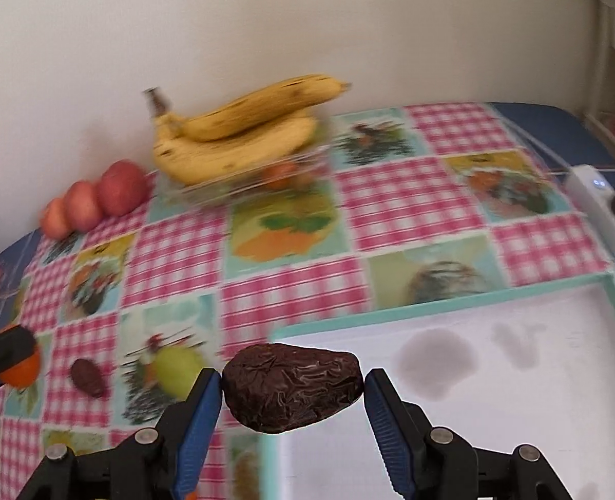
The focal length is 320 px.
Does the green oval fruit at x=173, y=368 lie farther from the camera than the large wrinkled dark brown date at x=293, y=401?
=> Yes.
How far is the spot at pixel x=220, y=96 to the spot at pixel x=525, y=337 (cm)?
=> 42.5 cm.
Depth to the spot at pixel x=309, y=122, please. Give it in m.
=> 0.300 m.
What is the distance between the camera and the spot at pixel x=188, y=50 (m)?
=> 0.320 m.
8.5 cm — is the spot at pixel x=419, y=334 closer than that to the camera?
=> No.
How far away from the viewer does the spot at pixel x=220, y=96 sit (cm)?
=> 37.3 cm.
